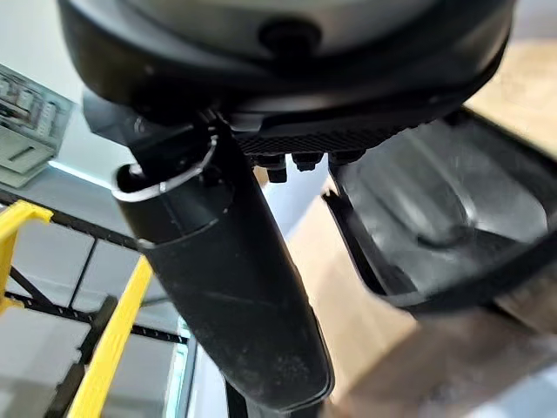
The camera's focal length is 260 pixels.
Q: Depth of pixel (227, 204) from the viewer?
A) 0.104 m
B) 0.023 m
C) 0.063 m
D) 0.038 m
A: C
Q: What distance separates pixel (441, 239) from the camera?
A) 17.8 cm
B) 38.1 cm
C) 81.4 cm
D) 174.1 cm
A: A
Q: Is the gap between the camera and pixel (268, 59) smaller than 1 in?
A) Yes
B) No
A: B
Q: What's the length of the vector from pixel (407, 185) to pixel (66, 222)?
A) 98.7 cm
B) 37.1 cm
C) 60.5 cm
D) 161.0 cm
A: A
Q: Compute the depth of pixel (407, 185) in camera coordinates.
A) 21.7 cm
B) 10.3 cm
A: A
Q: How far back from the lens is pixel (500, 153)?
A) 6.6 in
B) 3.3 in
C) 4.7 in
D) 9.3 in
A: A
